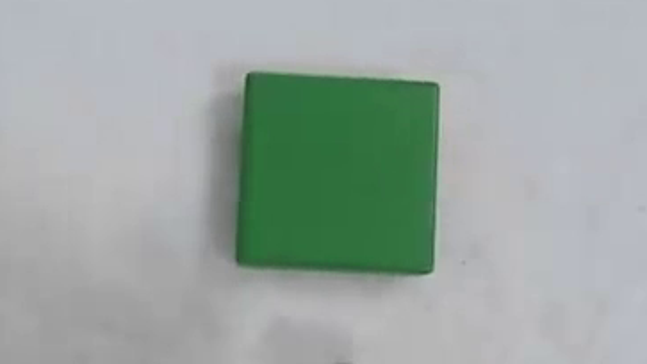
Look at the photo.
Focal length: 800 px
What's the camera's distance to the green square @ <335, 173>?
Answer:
about 14.2 cm
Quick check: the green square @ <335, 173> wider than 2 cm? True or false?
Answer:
true
